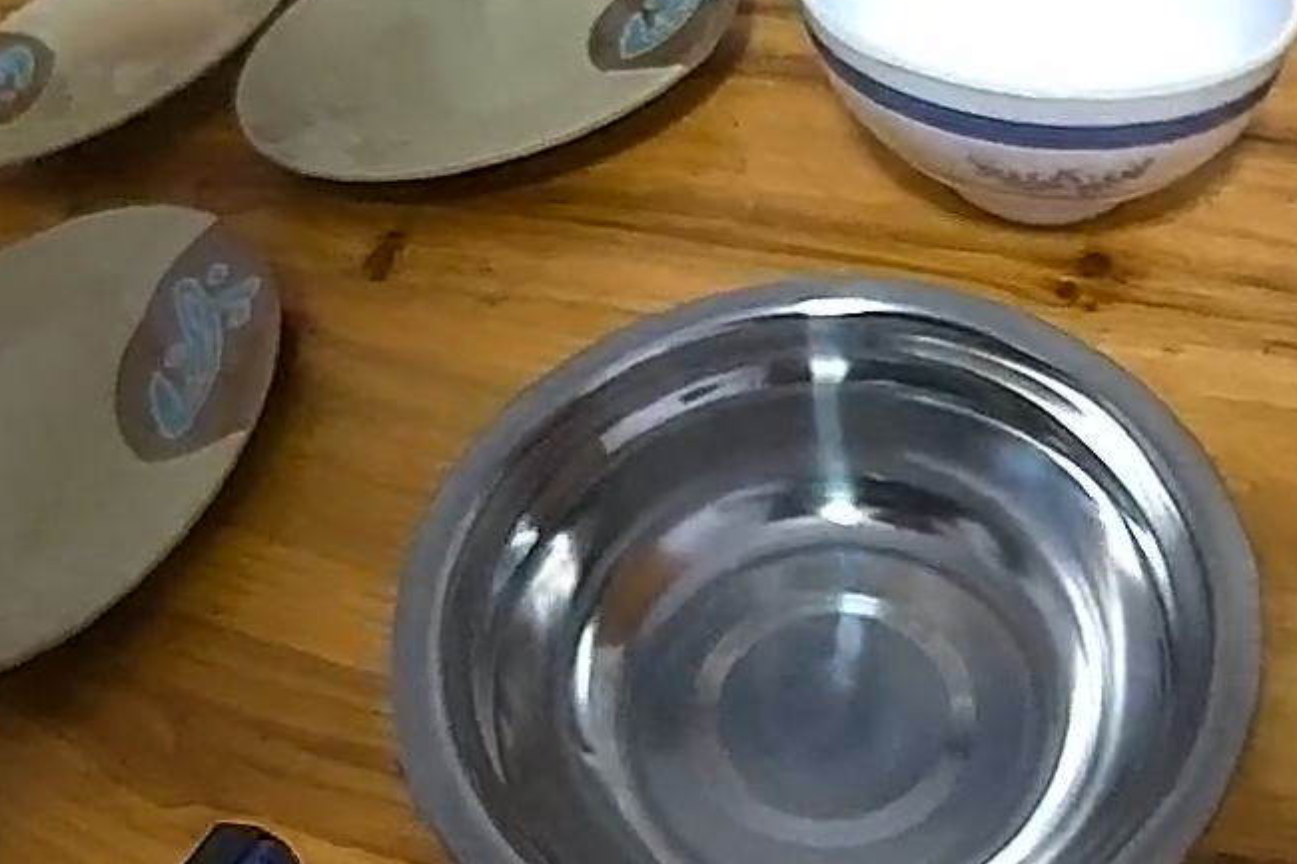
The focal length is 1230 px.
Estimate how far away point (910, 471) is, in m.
0.220
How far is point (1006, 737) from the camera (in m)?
0.200
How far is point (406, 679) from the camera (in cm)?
17.3
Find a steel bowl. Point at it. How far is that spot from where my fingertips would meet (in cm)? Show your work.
Where the fingertips would meet: at (820, 818), depth ~ 12.9 cm
Steel bowl: at (821, 653), depth ~ 21.2 cm
Forward = object depth - fingertip depth = 21.2 - 12.9 = 8.3 cm
Right of the fingertips ~ 0.1 cm
Down from the fingertips ~ -0.6 cm
Total distance = sqrt(forward**2 + right**2 + down**2) = sqrt(8.3**2 + 0.1**2 + (-0.6)**2) = 8.3 cm
